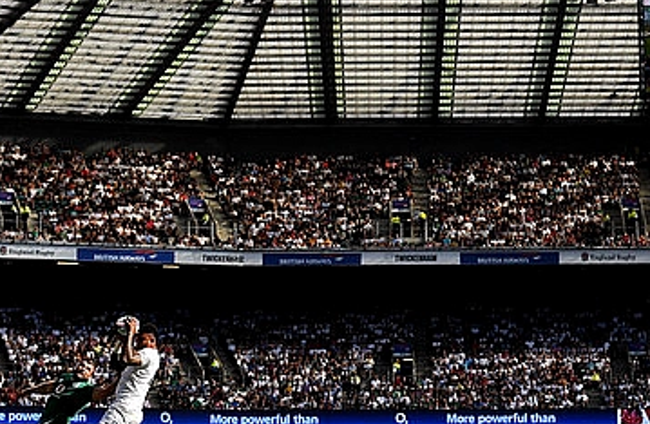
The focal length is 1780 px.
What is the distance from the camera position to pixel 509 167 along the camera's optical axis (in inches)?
2744

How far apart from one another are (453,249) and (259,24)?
36.6ft

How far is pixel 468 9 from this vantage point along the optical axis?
60.1 meters

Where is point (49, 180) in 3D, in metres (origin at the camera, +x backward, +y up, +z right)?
(-67.41, 1.19, -10.35)

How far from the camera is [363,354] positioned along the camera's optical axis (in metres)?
65.8

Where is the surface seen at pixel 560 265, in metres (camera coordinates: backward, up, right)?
(-64.94, -1.96, 8.63)

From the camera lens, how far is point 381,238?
219 ft

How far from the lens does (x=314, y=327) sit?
67.1 m

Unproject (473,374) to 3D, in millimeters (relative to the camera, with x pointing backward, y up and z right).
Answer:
(-64745, -5920, 5423)

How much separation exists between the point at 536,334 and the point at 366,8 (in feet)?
49.0

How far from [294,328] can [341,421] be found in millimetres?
5817

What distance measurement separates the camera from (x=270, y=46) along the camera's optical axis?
62.4m

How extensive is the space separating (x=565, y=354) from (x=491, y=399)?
408cm

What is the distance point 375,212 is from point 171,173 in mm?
8087

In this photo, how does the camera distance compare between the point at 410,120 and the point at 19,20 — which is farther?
the point at 410,120

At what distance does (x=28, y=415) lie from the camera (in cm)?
6085

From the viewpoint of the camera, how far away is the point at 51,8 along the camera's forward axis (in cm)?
5779

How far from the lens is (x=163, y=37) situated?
6074cm

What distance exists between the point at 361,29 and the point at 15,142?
50.4 ft
